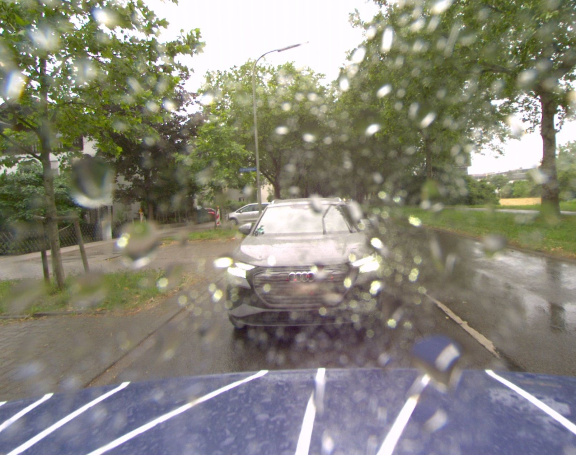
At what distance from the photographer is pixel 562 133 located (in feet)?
35.5

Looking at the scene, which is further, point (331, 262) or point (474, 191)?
point (474, 191)

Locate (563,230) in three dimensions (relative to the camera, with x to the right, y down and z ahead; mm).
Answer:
(9133, 104, 9892)

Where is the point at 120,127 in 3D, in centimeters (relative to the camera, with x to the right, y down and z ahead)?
(-398, -244, 824)

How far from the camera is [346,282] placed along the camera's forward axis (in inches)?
136

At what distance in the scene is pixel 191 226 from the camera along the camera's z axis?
1108 inches

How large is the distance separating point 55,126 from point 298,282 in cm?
597

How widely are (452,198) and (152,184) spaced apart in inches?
1689

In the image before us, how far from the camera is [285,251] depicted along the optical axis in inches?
161

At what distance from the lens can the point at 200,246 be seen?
14343mm

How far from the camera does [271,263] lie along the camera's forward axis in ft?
12.2

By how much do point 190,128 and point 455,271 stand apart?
62.5 ft

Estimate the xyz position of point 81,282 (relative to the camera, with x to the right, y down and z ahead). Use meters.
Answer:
(-4.19, 1.11, 7.34)

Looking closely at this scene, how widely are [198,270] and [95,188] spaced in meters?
21.9

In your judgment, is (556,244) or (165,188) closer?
(556,244)

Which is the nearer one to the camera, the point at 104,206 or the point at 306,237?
the point at 306,237

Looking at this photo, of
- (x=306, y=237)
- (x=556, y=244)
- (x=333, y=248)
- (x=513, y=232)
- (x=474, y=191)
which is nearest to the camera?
(x=333, y=248)

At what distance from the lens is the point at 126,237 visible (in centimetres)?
1979

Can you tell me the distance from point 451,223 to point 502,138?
1504cm

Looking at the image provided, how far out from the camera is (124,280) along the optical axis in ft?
23.5

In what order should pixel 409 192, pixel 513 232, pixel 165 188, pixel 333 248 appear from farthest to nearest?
pixel 409 192 → pixel 165 188 → pixel 513 232 → pixel 333 248

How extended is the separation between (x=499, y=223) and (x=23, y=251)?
19294 mm

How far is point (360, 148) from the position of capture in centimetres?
3960
